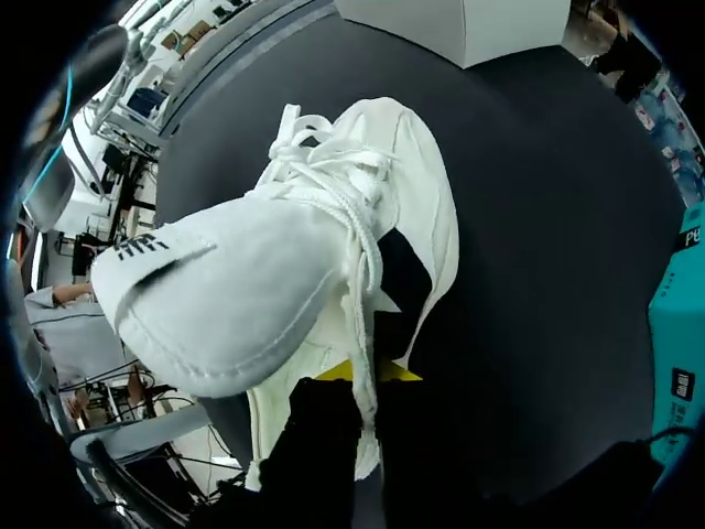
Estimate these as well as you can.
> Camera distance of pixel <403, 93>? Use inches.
That's 9.1 inches.
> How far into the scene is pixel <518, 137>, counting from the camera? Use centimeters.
About 18.8 centimeters from the camera.
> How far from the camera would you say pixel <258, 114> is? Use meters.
0.306 meters, roughly.
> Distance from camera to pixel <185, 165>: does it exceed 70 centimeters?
No
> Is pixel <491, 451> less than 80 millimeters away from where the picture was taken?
No
